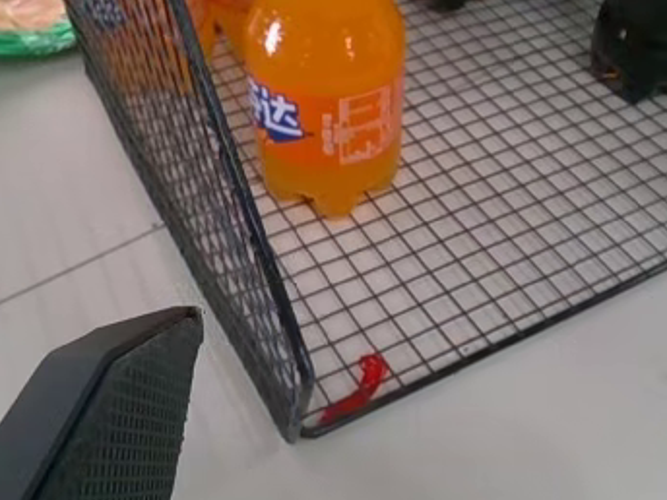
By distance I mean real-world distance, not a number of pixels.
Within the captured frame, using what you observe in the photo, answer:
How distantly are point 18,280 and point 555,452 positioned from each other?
0.695 feet

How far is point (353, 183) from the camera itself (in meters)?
0.32

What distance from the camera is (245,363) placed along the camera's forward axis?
10.48 inches

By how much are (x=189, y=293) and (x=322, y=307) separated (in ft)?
0.17

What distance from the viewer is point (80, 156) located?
14.07 inches

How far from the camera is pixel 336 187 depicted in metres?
0.32

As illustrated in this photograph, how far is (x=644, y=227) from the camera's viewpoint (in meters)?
0.31

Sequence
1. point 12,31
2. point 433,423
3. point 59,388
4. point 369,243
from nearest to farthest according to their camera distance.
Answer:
point 59,388 → point 433,423 → point 369,243 → point 12,31

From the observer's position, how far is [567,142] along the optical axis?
13.98 inches

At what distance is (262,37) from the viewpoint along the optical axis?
0.939 feet

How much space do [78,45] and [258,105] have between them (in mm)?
144

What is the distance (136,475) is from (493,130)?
0.31 m

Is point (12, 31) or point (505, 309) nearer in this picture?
point (505, 309)

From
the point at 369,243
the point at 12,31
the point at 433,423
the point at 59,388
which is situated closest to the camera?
the point at 59,388

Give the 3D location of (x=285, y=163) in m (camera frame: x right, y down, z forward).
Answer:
(-0.019, -0.035, 0.316)

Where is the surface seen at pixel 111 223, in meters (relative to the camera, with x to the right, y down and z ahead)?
(-0.092, -0.011, 0.326)

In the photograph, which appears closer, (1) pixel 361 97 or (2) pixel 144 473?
(2) pixel 144 473

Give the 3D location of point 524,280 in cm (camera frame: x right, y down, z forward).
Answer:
(7.5, 1.2, 29.5)

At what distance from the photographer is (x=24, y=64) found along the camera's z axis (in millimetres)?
412

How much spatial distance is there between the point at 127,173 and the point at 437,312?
0.511 feet

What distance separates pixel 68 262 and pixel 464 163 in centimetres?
17.5

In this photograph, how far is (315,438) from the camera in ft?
0.82

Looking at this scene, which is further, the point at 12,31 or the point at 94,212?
the point at 12,31
